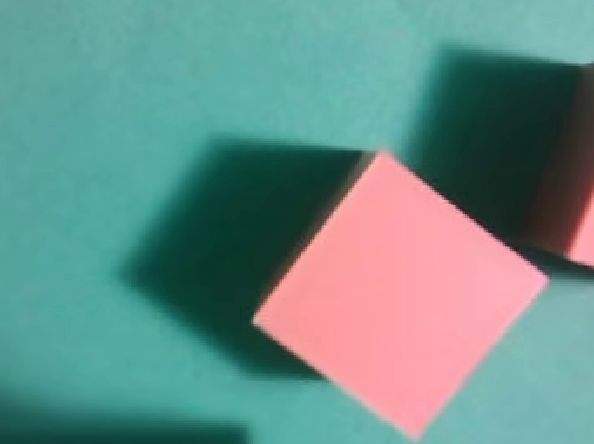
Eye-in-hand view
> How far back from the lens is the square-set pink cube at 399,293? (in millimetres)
123
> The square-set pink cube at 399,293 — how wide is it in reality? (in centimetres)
3.1
